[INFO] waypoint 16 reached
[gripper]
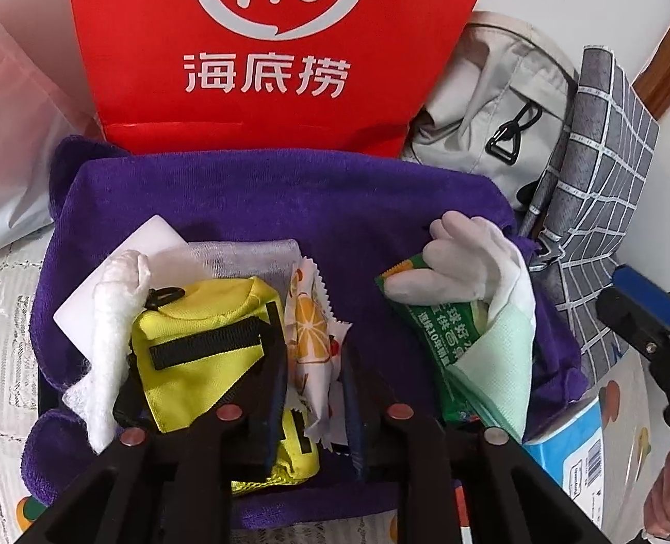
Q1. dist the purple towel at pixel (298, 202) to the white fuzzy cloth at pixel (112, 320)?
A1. About 5.9 in

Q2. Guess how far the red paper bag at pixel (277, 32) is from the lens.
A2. About 5.1 in

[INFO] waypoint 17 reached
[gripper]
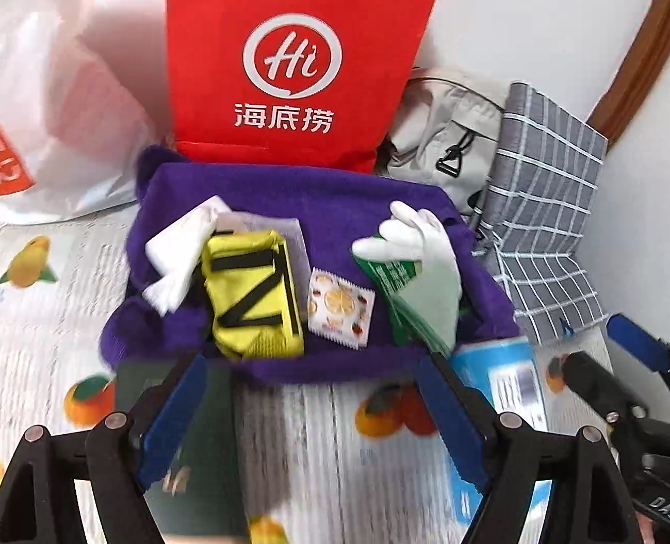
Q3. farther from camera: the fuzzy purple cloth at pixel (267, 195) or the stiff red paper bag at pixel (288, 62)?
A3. The fuzzy purple cloth

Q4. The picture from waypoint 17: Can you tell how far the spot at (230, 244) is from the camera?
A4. About 8.9 in

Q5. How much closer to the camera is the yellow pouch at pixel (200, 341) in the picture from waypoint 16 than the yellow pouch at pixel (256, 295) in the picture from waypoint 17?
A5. 4.5 in

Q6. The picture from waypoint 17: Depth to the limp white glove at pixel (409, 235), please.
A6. About 11.3 in

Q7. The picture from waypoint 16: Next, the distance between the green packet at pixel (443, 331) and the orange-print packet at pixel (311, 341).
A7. About 4.2 in

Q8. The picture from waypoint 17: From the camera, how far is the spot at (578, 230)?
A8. About 15.7 in

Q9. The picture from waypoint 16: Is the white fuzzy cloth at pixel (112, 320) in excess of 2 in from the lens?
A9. Yes

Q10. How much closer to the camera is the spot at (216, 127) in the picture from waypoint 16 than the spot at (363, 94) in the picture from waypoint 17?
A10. 3.5 in

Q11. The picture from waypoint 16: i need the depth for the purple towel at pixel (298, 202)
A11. About 8.6 in

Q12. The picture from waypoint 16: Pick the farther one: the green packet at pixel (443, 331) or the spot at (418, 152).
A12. The spot at (418, 152)

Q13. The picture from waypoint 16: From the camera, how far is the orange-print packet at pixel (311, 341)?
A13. About 4.6 in

